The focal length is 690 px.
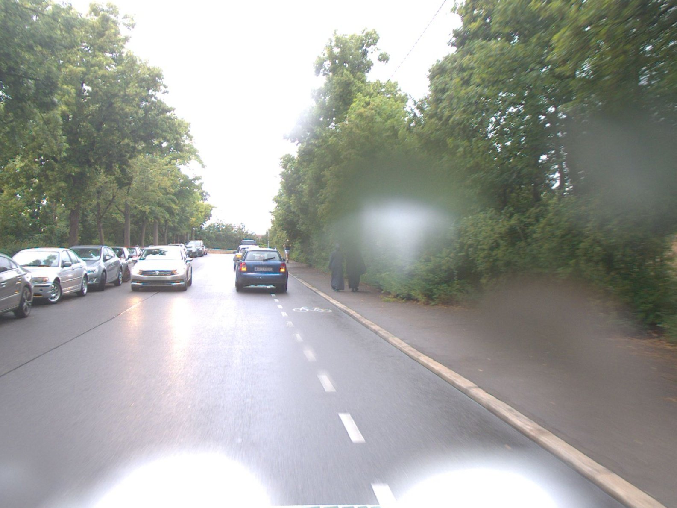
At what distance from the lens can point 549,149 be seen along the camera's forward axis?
626 inches

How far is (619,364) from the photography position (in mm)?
9257

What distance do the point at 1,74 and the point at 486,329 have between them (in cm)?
1291

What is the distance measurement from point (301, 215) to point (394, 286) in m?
22.1

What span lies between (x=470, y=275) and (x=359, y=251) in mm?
5162

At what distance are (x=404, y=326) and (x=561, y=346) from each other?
126 inches

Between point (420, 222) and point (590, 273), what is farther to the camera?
point (420, 222)

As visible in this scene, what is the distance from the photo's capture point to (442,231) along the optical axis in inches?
737

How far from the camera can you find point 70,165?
28.6 metres

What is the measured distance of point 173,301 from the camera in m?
18.2

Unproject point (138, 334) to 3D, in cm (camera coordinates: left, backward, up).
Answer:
(341, -1168, -130)

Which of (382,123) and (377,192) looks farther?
(382,123)

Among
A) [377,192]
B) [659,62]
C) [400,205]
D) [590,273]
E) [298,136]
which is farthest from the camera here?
[298,136]

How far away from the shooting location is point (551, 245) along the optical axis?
45.9 ft

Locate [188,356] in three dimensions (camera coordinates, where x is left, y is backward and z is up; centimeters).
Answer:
(210, -961, -136)

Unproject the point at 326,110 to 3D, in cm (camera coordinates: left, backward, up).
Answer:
(55, -3246, 645)

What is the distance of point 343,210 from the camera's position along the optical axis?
2645cm

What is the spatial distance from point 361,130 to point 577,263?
1333cm

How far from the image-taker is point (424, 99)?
71.1 ft

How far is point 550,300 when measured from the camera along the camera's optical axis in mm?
15045

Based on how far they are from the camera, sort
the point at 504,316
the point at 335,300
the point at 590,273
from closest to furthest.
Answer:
the point at 590,273, the point at 504,316, the point at 335,300

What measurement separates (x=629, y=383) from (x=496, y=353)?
2335 mm
